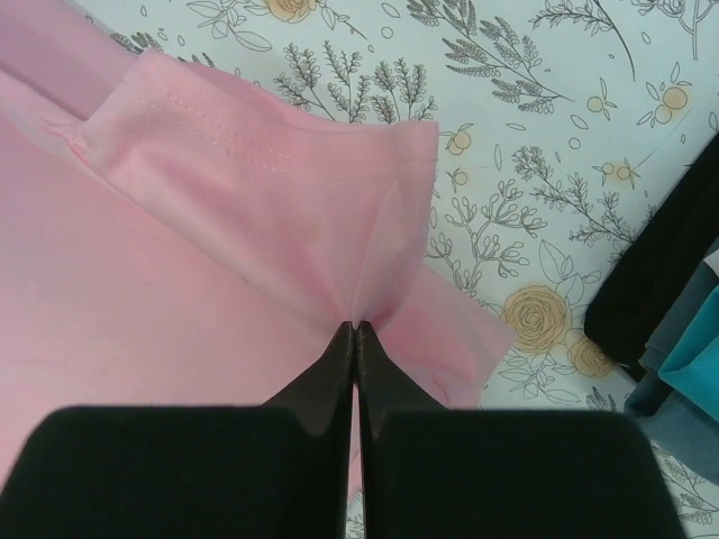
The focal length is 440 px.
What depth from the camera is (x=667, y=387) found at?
0.196 metres

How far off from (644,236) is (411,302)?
12.9 centimetres

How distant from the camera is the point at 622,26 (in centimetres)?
22.9

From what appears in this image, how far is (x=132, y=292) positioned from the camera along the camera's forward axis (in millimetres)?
251

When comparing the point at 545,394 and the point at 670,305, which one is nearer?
the point at 670,305

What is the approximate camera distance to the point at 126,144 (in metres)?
0.204

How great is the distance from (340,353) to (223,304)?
156 mm

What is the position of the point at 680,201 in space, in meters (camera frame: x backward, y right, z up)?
(-0.230, 0.169, 0.038)

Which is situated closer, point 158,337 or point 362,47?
point 362,47

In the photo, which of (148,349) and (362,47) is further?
(148,349)

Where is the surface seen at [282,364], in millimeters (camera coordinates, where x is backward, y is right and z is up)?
(-254, -45, -52)

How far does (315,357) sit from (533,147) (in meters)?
0.167

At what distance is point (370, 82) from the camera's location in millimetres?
235

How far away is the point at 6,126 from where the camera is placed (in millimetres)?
241

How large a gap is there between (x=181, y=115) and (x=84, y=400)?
0.179 meters

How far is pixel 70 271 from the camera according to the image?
0.250 m

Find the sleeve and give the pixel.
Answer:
(281,191)

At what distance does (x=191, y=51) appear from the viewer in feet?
0.771
